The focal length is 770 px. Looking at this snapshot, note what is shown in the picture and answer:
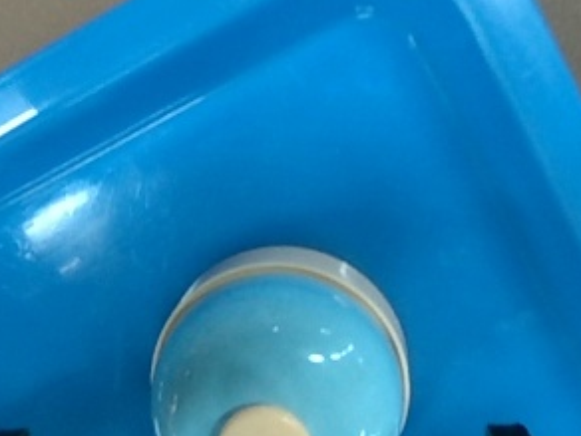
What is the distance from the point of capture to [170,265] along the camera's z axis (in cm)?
19.9

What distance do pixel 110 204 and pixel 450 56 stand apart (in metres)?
0.092

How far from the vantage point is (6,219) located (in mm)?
198

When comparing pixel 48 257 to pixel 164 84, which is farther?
pixel 48 257

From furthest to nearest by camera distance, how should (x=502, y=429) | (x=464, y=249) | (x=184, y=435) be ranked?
(x=464, y=249) > (x=184, y=435) > (x=502, y=429)

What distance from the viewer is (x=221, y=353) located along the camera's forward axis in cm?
16.8

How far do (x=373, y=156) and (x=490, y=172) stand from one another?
2.8 centimetres

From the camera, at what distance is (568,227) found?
0.524 feet

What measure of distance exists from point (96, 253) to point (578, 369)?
12.5 cm

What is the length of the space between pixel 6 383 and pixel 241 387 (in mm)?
80

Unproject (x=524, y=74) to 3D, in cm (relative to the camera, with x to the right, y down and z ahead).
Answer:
(4.7, -2.9, 15.2)

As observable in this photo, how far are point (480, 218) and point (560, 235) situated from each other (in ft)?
0.086

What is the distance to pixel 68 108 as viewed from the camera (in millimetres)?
162

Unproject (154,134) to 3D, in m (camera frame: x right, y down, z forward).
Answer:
(-0.034, -0.021, 0.191)

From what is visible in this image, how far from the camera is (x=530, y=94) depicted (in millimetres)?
153

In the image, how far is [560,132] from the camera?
153 millimetres

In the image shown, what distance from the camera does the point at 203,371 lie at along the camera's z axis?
169mm

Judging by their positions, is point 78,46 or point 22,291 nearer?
point 78,46

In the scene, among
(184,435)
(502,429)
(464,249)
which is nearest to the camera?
(502,429)

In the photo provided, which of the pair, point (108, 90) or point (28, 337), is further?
point (28, 337)

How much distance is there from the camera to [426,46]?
0.177m

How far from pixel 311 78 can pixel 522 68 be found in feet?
0.175

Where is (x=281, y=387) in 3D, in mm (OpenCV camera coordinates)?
(-2, 35, 164)
